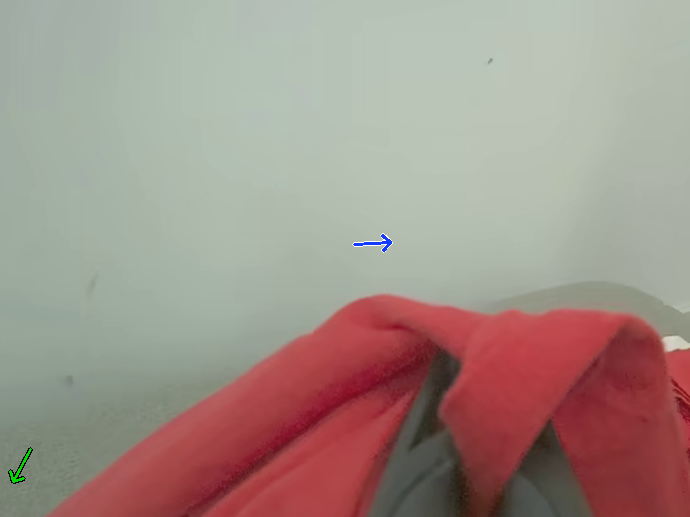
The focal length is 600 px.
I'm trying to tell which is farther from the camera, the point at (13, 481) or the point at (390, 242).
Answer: the point at (390, 242)
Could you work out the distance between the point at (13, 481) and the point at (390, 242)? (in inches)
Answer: ~16.1 in
